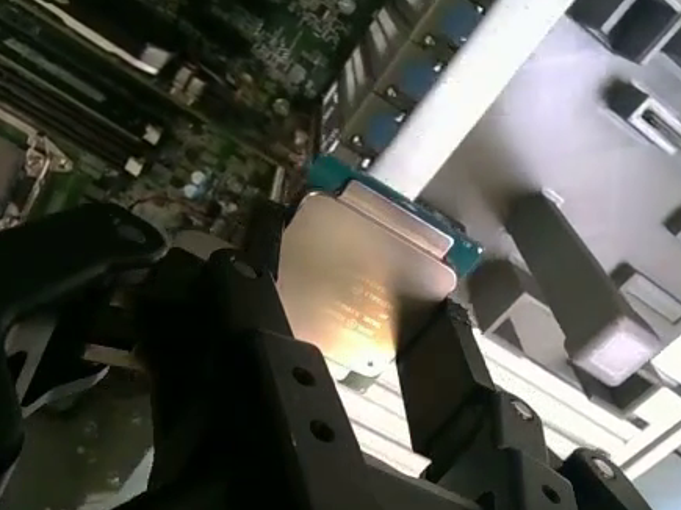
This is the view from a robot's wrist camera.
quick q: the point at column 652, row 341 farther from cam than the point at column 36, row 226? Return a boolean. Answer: True
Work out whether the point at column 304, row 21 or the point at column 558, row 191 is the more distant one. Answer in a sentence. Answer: The point at column 558, row 191 sits farther back.
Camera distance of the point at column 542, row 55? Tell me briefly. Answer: Approximately 335mm.
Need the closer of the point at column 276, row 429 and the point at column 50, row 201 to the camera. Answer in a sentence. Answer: That's the point at column 276, row 429.
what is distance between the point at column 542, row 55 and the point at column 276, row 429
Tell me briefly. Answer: Roughly 312mm.
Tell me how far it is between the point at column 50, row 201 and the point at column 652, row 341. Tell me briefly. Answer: Somewhere around 313mm.
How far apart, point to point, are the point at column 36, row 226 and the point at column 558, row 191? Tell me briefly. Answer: Roughly 327mm in a straight line.
